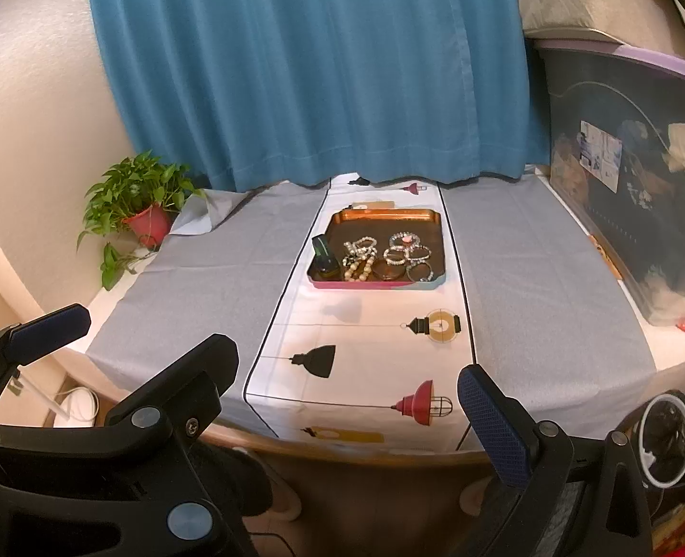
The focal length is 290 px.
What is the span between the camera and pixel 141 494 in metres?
0.04

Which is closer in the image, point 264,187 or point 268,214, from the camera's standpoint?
point 268,214

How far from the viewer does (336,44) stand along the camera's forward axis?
0.57m

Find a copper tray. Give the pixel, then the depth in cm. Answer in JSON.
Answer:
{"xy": [385, 216], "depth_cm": 68.5}

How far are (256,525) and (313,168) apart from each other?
1.07 m

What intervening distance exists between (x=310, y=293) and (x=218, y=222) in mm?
473

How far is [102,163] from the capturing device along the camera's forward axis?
0.68 metres

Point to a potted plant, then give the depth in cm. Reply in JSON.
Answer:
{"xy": [151, 222], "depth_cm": 73.2}

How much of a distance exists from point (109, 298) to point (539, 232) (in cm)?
114.3

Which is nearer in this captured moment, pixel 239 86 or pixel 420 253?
pixel 420 253

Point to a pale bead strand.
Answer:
(358,260)

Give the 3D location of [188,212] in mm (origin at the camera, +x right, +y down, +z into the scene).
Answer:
(-472, -203, 804)

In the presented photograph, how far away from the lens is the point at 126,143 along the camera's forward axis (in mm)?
770

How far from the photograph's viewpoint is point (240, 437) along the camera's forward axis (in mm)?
668

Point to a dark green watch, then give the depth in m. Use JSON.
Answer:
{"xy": [324, 256], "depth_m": 0.545}

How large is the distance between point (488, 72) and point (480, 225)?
16.07 inches

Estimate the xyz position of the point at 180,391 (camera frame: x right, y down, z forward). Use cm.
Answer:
(-4.5, 3.1, 6.8)

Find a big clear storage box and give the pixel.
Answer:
(645, 172)

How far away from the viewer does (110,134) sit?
0.69 m

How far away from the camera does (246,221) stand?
31.75 inches

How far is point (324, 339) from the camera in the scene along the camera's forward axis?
445 mm

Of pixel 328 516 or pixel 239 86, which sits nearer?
pixel 328 516
